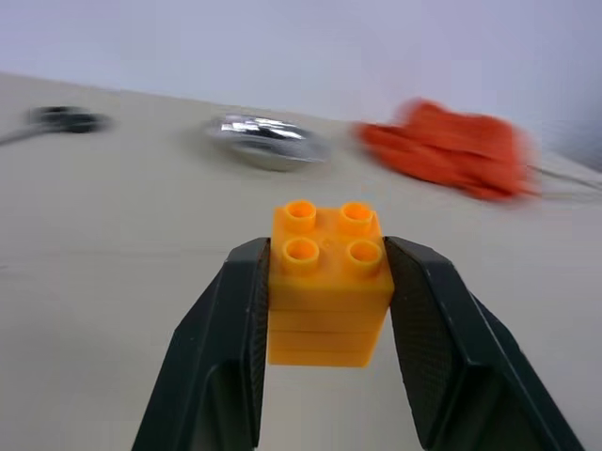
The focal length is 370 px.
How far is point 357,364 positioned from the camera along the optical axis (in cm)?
11.1

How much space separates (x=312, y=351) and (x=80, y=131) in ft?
1.227

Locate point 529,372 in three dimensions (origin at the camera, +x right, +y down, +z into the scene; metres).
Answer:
(0.038, 0.024, 0.061)

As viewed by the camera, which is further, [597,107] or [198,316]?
[597,107]

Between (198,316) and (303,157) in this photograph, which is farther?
(303,157)

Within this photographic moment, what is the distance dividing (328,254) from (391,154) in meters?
0.453

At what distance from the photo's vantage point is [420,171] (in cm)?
48.9

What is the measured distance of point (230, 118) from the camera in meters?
0.461

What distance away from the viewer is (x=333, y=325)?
97 mm

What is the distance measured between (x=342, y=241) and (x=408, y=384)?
0.038 m

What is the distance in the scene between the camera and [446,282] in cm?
7.1

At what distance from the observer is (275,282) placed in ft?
0.286

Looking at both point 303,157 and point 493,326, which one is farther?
point 303,157

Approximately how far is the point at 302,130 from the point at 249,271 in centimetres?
45.4

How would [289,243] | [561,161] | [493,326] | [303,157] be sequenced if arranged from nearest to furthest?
[493,326], [289,243], [303,157], [561,161]

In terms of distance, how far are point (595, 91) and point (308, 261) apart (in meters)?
1.041

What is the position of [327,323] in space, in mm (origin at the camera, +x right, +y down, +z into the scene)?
(7, 25, 96)

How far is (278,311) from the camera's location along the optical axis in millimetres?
93

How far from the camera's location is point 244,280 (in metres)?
0.071

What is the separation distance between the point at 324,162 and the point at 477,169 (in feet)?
0.674

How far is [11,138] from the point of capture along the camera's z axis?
0.325 meters

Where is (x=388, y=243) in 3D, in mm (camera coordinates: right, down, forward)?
(22, 4, 95)

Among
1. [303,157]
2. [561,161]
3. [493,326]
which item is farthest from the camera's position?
[561,161]
